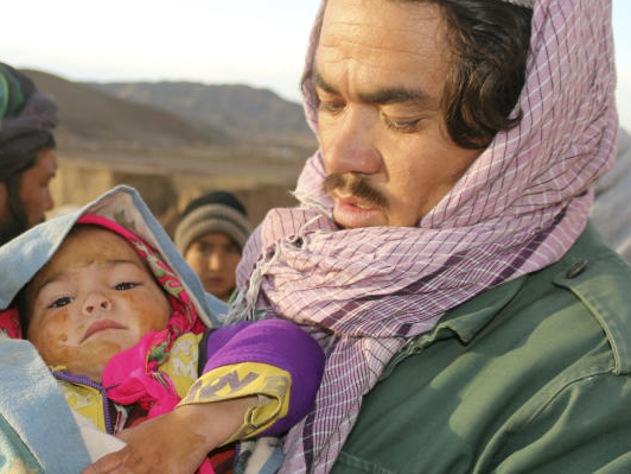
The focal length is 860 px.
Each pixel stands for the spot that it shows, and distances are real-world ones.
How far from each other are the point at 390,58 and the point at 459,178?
0.27 m

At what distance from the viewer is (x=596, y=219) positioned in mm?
3676

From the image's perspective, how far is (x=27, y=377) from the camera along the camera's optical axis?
166 cm

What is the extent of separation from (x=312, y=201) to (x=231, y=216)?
8.24ft

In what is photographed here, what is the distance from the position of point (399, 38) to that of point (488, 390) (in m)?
0.66

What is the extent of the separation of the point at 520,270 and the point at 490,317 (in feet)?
0.37

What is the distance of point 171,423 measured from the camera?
1507 mm

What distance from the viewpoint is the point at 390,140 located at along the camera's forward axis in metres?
1.69

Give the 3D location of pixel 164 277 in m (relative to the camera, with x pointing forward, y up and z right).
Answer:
(2.07, -0.10, -0.37)

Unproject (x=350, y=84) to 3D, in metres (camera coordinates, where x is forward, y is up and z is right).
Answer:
(1.67, 0.29, 0.07)

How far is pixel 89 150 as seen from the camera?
20906 mm

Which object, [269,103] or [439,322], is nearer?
[439,322]

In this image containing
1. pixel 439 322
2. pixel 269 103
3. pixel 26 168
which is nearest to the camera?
pixel 439 322

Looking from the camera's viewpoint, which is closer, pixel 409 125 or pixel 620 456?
pixel 620 456

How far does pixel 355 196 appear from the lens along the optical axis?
1.74 m

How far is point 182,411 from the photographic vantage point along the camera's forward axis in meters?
1.53

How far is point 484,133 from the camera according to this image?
1665mm

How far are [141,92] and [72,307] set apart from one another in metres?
61.5

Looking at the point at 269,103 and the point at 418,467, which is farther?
the point at 269,103

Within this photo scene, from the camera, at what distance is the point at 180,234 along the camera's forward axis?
4.45m

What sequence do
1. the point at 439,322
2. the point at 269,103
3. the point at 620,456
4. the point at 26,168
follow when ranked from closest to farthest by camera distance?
1. the point at 620,456
2. the point at 439,322
3. the point at 26,168
4. the point at 269,103

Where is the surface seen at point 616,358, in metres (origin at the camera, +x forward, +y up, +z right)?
(1.41, -0.19, 0.46)

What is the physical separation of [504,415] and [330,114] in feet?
2.25
